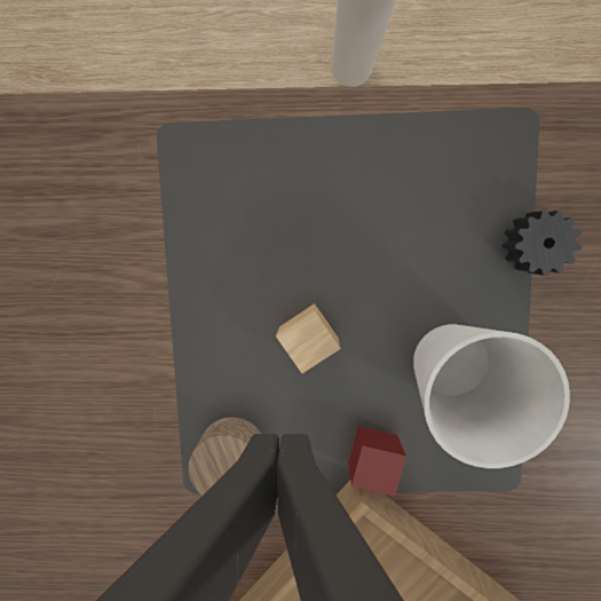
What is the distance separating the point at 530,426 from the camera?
27.9 cm

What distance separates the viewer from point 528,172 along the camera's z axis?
1.059 feet

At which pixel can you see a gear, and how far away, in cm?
[542,242], 30.7 cm

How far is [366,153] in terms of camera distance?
32.5 centimetres

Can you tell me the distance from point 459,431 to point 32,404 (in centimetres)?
35.3

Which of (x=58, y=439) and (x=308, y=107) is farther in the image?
(x=58, y=439)

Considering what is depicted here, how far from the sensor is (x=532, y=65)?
2.927 ft

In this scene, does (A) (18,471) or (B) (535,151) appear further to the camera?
(A) (18,471)

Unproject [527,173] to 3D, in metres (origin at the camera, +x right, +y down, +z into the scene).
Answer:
(0.174, -0.098, 0.323)

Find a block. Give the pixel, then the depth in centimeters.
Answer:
[308, 338], 31.2 centimeters

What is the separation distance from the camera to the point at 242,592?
385mm

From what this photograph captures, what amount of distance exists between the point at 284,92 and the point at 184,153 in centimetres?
9.0

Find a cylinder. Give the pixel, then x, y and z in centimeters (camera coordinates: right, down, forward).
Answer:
(219,451), at (-6.4, 11.8, 32.8)

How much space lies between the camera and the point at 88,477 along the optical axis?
373mm

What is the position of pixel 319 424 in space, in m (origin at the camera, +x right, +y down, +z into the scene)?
(0.017, 0.106, 0.358)

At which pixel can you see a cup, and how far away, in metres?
[490,394], 0.326 metres

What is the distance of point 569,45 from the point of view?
0.884m

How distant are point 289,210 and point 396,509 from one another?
0.875ft

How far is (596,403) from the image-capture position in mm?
348

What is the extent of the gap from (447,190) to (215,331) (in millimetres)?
217
